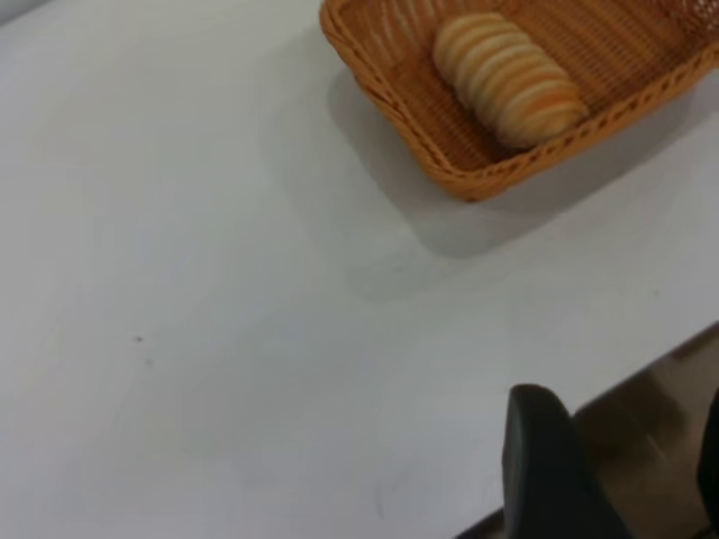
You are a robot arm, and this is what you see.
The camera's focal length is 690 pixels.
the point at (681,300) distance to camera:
18.6 inches
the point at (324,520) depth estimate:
17.4 inches
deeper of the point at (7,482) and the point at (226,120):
the point at (226,120)
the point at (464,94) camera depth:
20.1 inches
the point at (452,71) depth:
20.3 inches
